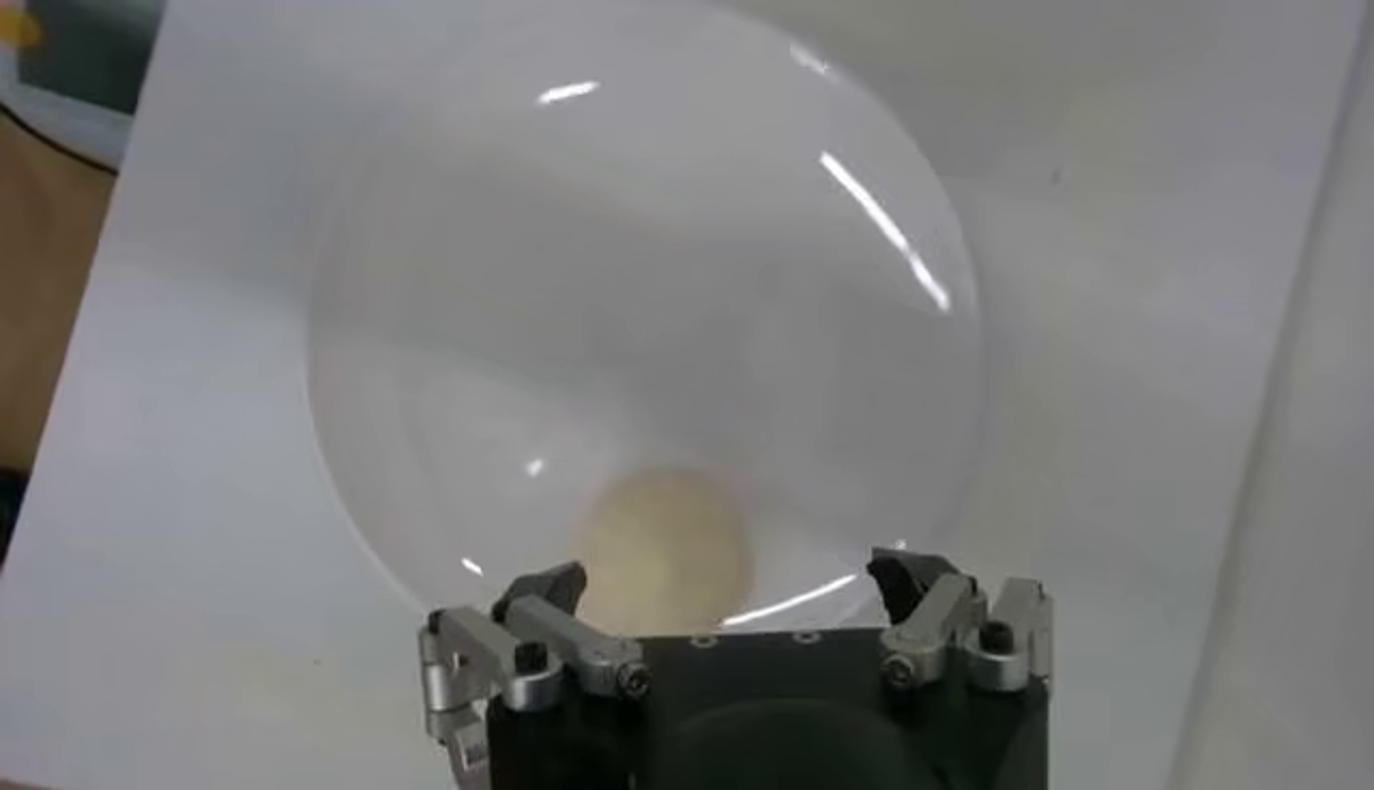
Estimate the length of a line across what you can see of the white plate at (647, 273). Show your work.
Actual span ≈ 32.7 cm
Edges: (315, 289), (977, 333)
Span in pixels = sqrt((977 - 315)^2 + (333 - 289)^2) = 663 px
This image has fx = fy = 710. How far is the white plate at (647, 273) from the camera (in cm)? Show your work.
Depth = focal length * actual span / span in pixels = 710 * 32.7 / 663 = 35.0 cm
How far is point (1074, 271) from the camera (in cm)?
38.1
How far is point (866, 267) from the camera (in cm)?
36.1
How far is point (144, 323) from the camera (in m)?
0.323
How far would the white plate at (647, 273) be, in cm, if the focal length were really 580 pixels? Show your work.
Depth = focal length * actual span / span in pixels = 580 * 32.7 / 663 = 28.6 cm
